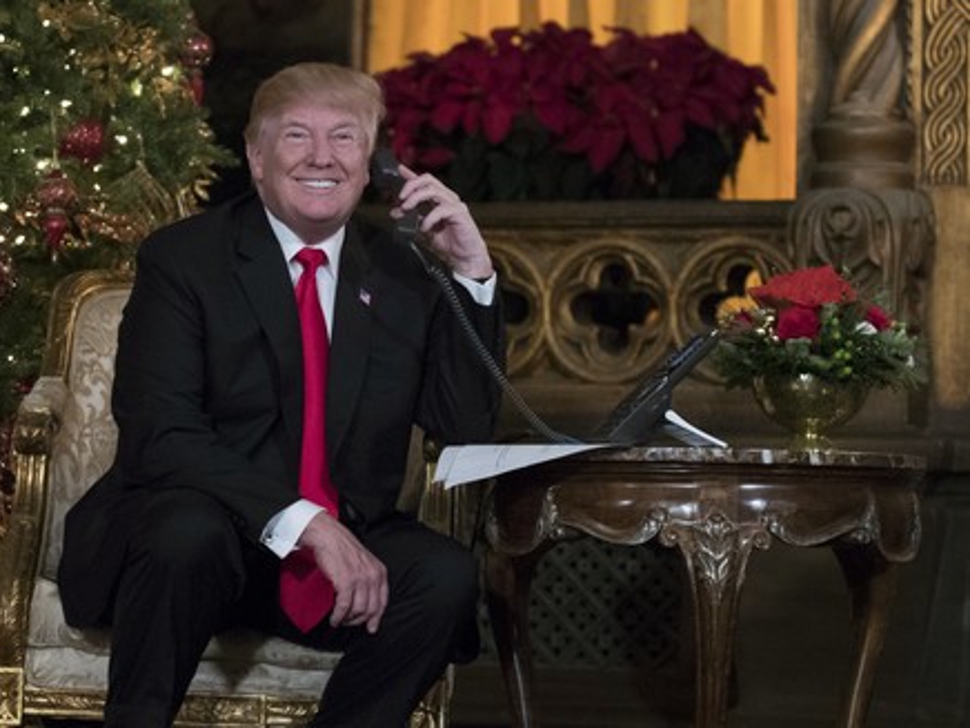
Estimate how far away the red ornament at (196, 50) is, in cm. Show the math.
Opposite edges: (197, 30), (197, 69)
Actual span ≈ 9.7 cm
Span in the image = 69 − 30 = 39 px
Focal length ≈ 2600 px
Depth = focal length × actual span ÷ span in the image = 2600 × 9.7 ÷ 39 = 646.7 cm
